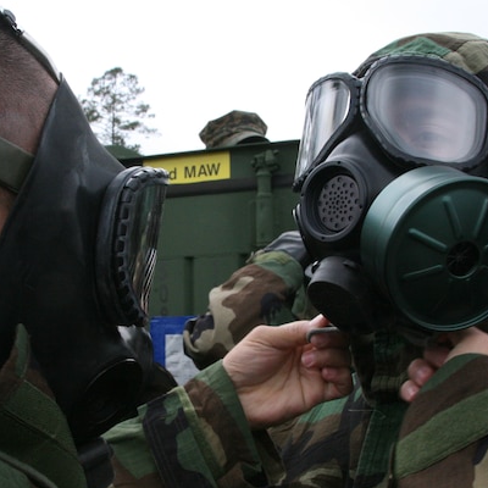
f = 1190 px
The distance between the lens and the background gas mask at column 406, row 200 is 64.2 cm.
